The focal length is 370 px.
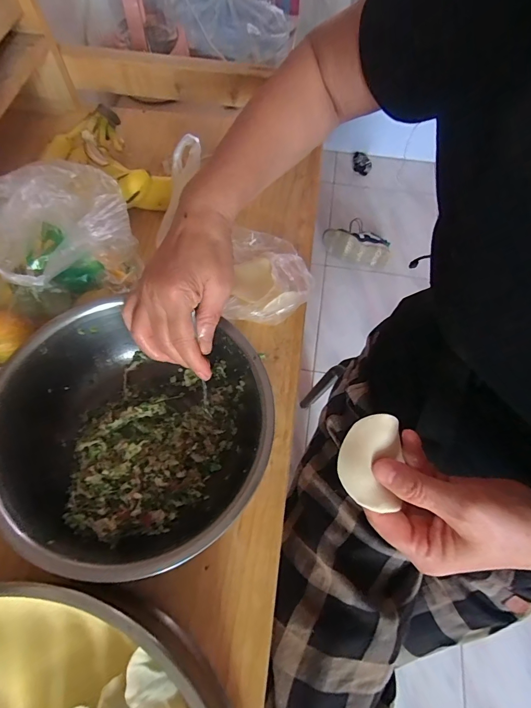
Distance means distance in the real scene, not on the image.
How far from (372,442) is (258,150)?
0.255m

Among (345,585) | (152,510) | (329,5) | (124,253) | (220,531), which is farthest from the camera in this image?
(329,5)

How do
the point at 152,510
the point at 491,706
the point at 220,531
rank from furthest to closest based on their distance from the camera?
the point at 491,706 > the point at 152,510 > the point at 220,531

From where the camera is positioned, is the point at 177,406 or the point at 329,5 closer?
the point at 177,406

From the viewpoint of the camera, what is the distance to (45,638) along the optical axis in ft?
0.989

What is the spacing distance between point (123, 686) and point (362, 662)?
0.209m

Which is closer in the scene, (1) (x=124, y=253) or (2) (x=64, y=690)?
(2) (x=64, y=690)

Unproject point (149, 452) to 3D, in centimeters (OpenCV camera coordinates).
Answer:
(-10.4, 8.8, 33.5)

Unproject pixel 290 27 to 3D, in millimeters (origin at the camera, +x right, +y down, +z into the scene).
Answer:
(68, -883, 1008)

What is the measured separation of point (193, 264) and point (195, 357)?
74 mm

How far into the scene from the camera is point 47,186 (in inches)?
14.14

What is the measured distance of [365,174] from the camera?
1.454m

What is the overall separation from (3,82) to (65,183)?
0.191m

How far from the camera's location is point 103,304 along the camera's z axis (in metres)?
0.338

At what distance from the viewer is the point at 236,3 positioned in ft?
2.976

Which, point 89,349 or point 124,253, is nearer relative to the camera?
point 89,349

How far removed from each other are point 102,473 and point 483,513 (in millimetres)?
277

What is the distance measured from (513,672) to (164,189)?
4.114 ft

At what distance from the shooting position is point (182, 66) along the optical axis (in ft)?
1.677

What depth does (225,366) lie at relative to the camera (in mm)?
374

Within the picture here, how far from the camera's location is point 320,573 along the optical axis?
0.375 metres

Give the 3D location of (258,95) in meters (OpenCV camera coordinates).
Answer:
(-0.006, -0.227, 0.328)

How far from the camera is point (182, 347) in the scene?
0.971 ft
